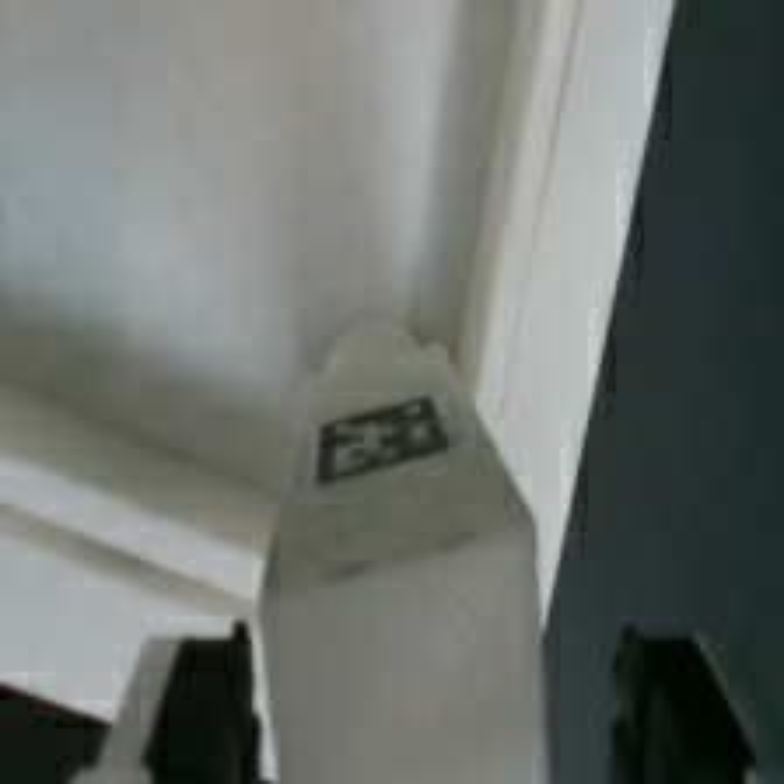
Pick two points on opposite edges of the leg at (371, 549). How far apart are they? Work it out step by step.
Physical span ≈ 3.0 cm
Opposite edges: (271, 549), (533, 549)
Apparent span = 533 − 271 = 262 px
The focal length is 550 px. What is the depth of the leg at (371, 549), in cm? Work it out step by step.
Depth = focal length × physical span ÷ apparent span = 550 × 3.0 ÷ 262 = 6.3 cm
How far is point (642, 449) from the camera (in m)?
0.160
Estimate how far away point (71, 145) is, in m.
0.135
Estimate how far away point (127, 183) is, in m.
0.138
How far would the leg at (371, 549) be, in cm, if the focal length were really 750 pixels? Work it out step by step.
Depth = focal length × physical span ÷ apparent span = 750 × 3.0 ÷ 262 = 8.6 cm
